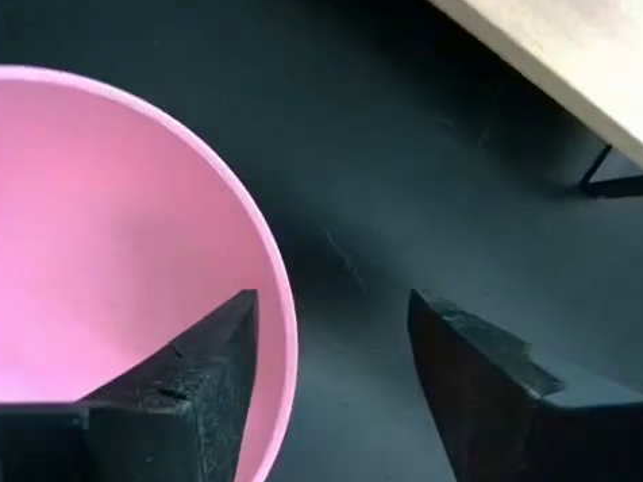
Does the pink bowl at 34,254 appear deeper in the image than the black tabletop at 415,200?
no
Tell me if the spot at pixel 22,315 is beyond 30 cm from the camera.
no
What is the depth value of the spot at pixel 642,243? (in centimeters) Round it. Digits only.
20
How far does the spot at pixel 378,161 lie from the point of view of this shot? (in centimeters) Round it. Digits only.
19
Length of the straight line joining the pink bowl at 34,254 and the black tabletop at 415,200? (in centimeters) Round it. Digits only.
15
What depth does the camera see the spot at pixel 586,353 at? (in centimeters) Round it. Digits only.
20
Give the depth of the spot at pixel 586,132 relative to the camera. (in centimeters) Round it. Digits only.
20
